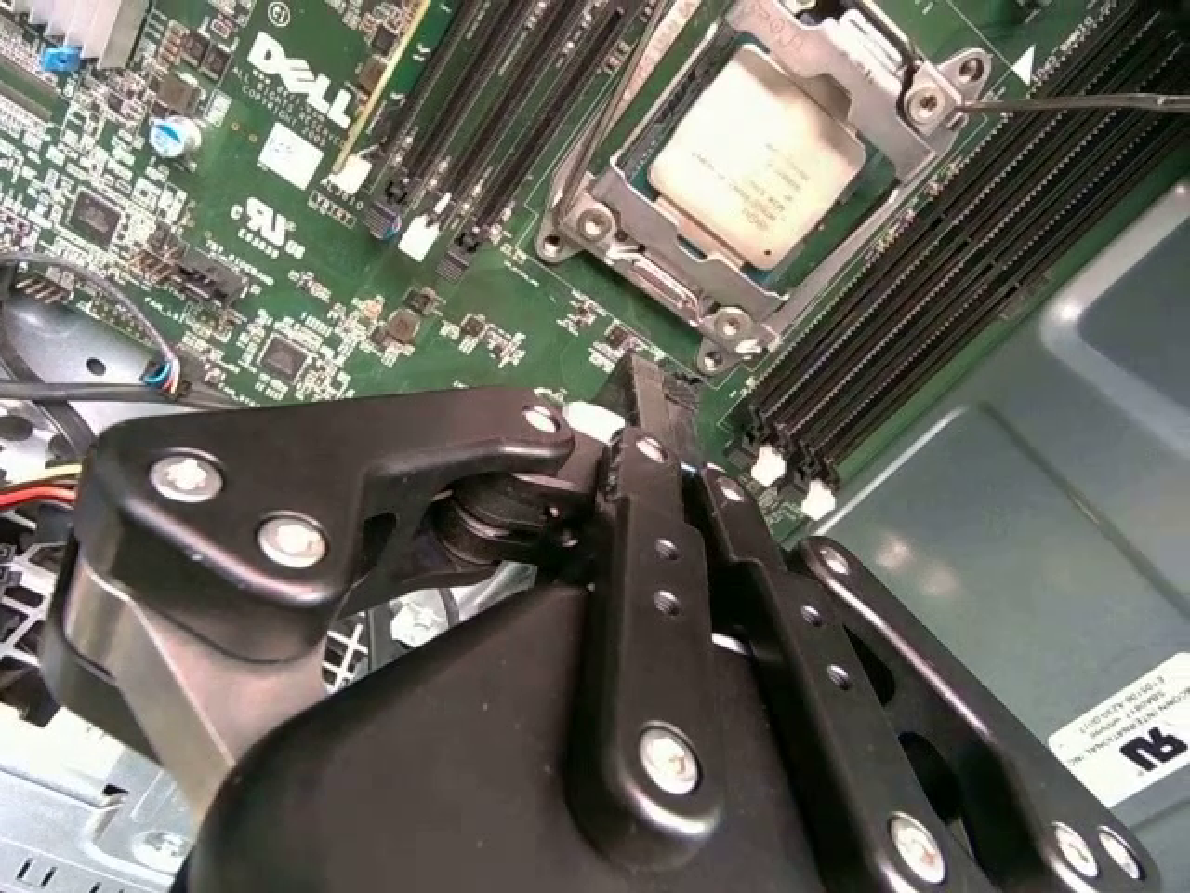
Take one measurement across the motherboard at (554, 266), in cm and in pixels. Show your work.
Actual span: about 27.1 cm
Endpoints: (88, 266), (1077, 266)
Span in the image = 1077 - 88 = 989 px
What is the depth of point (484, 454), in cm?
10.2
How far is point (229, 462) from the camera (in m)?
0.07
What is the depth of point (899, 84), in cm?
16.6
